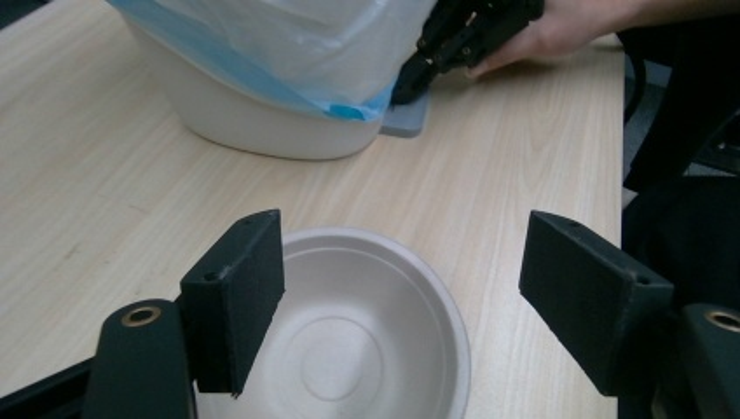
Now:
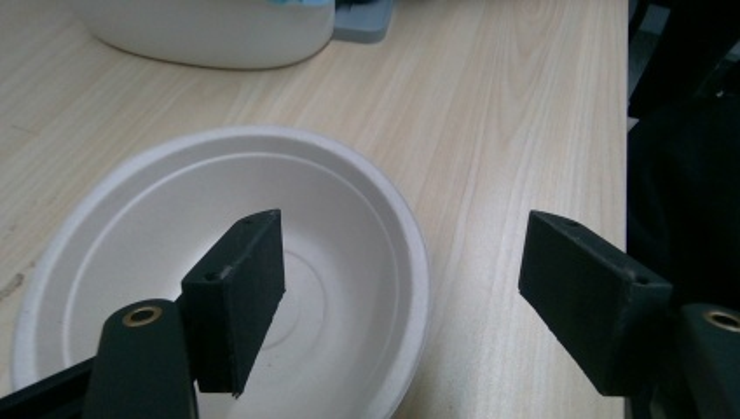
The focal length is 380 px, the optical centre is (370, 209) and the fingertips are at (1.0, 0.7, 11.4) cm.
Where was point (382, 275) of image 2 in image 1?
[430, 346]
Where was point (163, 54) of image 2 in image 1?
[241, 145]
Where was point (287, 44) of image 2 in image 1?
[341, 141]
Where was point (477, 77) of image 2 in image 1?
[498, 170]
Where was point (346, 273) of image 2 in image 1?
[397, 340]
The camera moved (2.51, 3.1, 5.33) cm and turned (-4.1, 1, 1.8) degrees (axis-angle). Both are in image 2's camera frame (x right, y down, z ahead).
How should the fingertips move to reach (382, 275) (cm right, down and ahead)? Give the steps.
Same point in image 1: (430, 346)
Lens distortion: small
Without the rotation = (430, 346) rotated by (4.1, -1, -1.8) degrees = (426, 314)
Disparity in x = 426 - 382 = 44 px
Pixels from centre = 426 - 370 = 56 px
Depth = (focal length * move right - pixels from centre * move ahead) / disparity = (380 * 2.51 - 56 * 5.33) / 44 = (953.8 - 298.48) / 44 = 655.32 / 44 = 14.9 cm
Right of the camera = (x - centre x) * depth / focal length = (382 - 370) * 14.9 / 380 = 0.5 cm
Down from the camera = (y - centre y) * depth / focal length = (275 - 209) * 14.9 / 380 = 2.6 cm
From the fingertips = (right, down, depth) - fingertips = (0.5, 2.6, 14.9) - (1.0, 0.7, 11.4) = (-0.5, 1.9, 3.5) cm
Would closing now pinch that exact spot? no
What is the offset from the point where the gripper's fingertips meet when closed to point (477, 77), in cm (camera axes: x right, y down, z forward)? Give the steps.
Same point in image 1: (498, 170)
Lens distortion: small
Without the rotation = (498, 170) rotated by (4.1, -1, -1.8) degrees = (490, 139)
Disparity in y = 139 - 77 = 62 px
Pixels from centre = 139 - 209 = -70 px
Depth = (focal length * move down - pixels from centre * move ahead) / disparity = (380 * 3.1 - (-70) * 5.33) / 62 = (1178 - (-373.1)) / 62 = 1551.1 / 62 = 25.0 cm
Right of the camera = (x - centre x) * depth / focal length = (477 - 370) * 25.0 / 380 = 7.0 cm
Down from the camera = (y - centre y) * depth / focal length = (77 - 209) * 25.0 / 380 = -8.7 cm
From the fingertips = (right, down, depth) - fingertips = (7.0, -8.7, 25.0) - (1.0, 0.7, 11.4) = (6.0, -9.4, 13.6) cm
Would closing now pinch that exact spot? no
